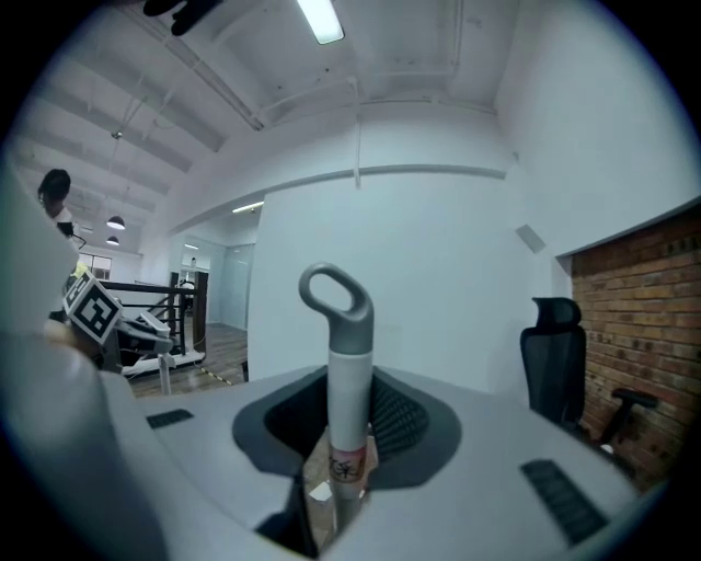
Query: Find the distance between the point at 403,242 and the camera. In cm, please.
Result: 110.8 cm
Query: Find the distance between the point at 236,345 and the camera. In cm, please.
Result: 259.9 cm
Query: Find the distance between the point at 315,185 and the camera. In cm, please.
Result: 135.5 cm
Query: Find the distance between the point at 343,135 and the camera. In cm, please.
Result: 131.0 cm
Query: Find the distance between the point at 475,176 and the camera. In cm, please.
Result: 100.6 cm
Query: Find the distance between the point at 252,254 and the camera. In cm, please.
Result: 384.6 cm
